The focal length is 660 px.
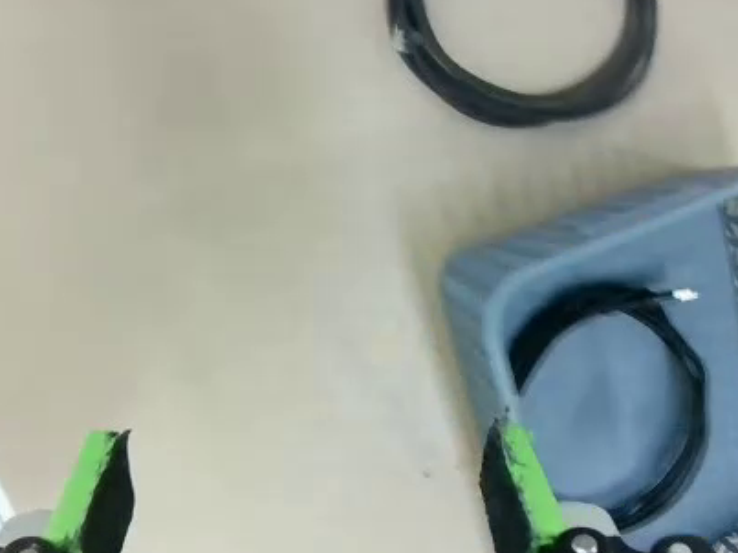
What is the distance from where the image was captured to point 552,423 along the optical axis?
40.6 cm

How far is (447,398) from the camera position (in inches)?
15.60

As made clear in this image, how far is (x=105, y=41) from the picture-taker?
335 millimetres

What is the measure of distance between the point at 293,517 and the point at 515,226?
0.737 ft

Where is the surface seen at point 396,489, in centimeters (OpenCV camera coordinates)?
(1.9, 13.4, 40.2)

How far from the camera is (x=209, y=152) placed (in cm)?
35.4

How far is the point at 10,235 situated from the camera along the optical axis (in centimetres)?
34.5

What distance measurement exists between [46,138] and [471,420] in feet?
1.00

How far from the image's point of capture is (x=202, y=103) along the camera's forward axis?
0.35 meters

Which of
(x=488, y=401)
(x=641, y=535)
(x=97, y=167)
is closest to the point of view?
(x=488, y=401)

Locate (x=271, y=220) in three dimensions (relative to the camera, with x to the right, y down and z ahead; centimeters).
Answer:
(-5.4, -3.1, 36.5)

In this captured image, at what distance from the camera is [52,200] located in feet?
1.13

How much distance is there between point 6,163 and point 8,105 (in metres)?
0.03

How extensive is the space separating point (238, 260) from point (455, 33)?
7.08 inches

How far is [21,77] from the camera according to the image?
33.1cm

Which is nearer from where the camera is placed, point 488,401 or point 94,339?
point 488,401

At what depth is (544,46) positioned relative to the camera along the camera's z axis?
37.0cm

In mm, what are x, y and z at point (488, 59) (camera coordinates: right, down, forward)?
(71, -125, 367)

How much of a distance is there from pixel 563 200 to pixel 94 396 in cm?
30.5

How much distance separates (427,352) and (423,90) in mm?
152

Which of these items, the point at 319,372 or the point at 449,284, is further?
the point at 319,372

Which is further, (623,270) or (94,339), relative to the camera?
(623,270)

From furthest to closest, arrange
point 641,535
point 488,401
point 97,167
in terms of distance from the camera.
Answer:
point 641,535 > point 97,167 > point 488,401
